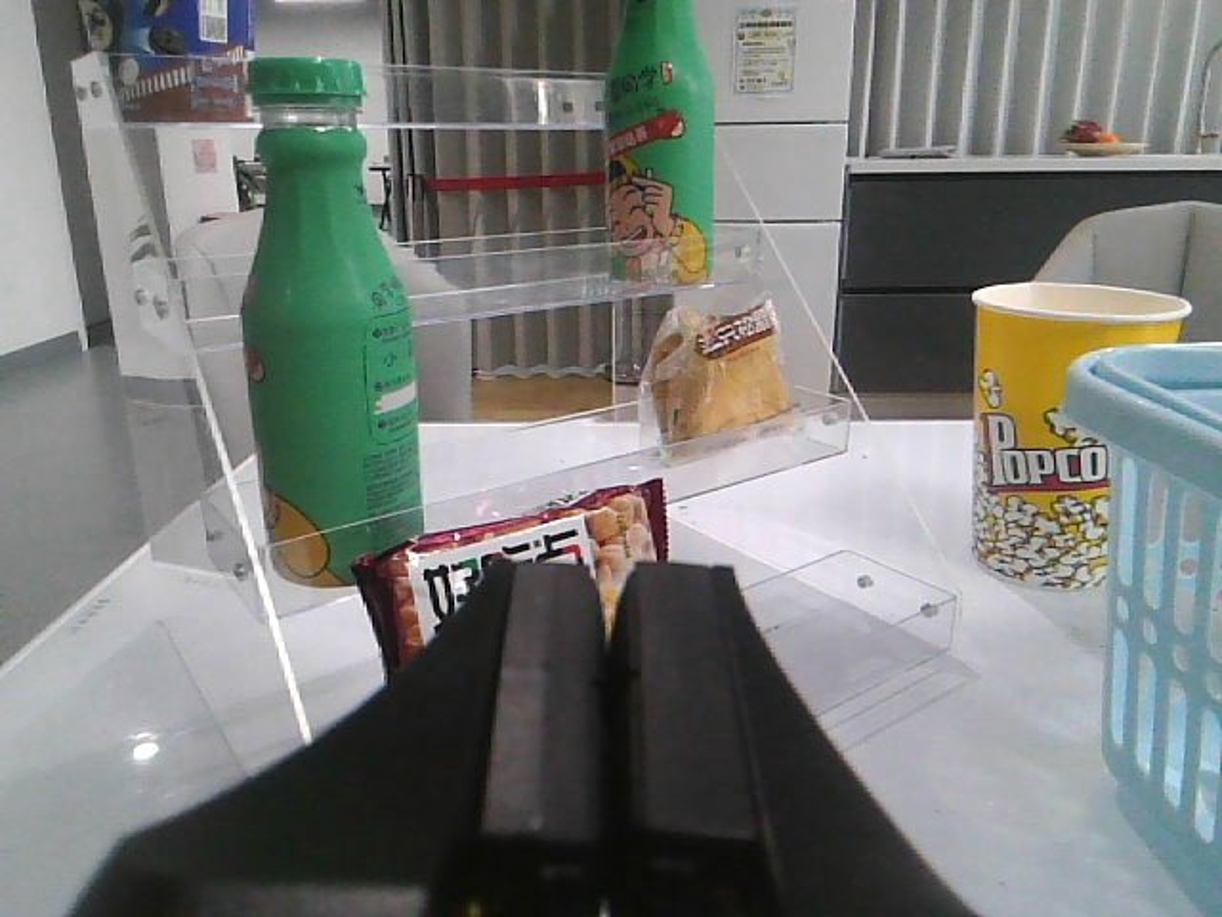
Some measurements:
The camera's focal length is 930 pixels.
### Pushing a blind up over this picture from the bottom, which disappears first: the popcorn cup at 1041,472 or the green bottle at 325,306?
[A] the green bottle [B] the popcorn cup
[B] the popcorn cup

### Suppose a leash fixed at the camera lets a toy go as far as the popcorn cup at 1041,472 at most. Could the toy get to the green bottle at 325,306?
[A] no [B] yes
[B] yes

### If I poke the left side of the green bottle at 325,306, as seen in the image, does it move closer to the popcorn cup at 1041,472?
[A] yes [B] no
[A] yes

### Which statement about distance from the camera is true: the popcorn cup at 1041,472 is nearer or the green bottle at 325,306 is nearer?
[A] the green bottle is nearer [B] the popcorn cup is nearer
[A] the green bottle is nearer

### With the camera held level facing south, which way from centre lies the popcorn cup at 1041,472, east or west?
[A] west [B] east
[A] west

